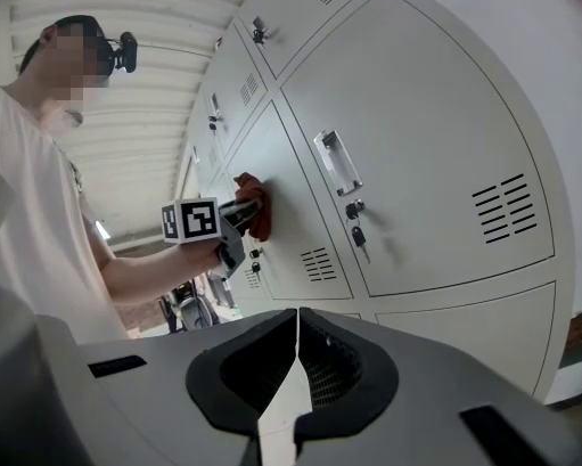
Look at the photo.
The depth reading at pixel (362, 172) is 22 centimeters.
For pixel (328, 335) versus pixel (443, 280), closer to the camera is pixel (328, 335).
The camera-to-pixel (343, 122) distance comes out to 21 centimeters.
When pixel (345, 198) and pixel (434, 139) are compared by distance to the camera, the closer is pixel (434, 139).
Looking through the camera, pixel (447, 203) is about 15 centimeters away.
